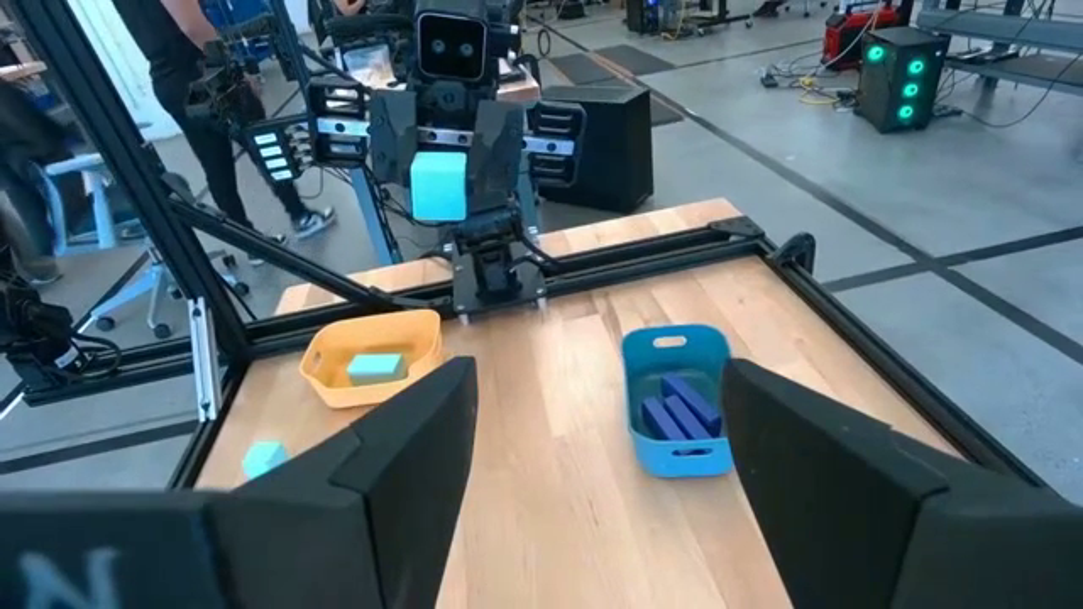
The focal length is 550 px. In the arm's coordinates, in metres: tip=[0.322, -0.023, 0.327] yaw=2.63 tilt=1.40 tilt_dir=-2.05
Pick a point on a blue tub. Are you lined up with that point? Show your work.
Blue tub: pixel (681, 403)
Going straight down, the gripper lands: below the picture
Offset right in the picture ~ 0.077 m
Offset up in the picture ~ 0.320 m
Picture right, in the arm's axes = (cos(yaw), sin(yaw)) = (cos(2.63), sin(2.63)) = (-0.872, 0.490)
Picture up, in the arm's axes = (-sin(yaw), cos(yaw)) = (-0.490, -0.872)
Move = offset right * picture right + offset up * picture up = 0.077 * (-0.872, 0.490) + 0.320 * (-0.490, -0.872) = (-0.224, -0.241) m
Goal = tip + move = (0.322, -0.023) + (-0.224, -0.241) = (0.098, -0.264) m
Distance to move = sqrt((-0.224)**2 + (-0.241)**2) = 0.329 m
Lined up (within 0.02 m)? 0.329 >= 0.02, so no
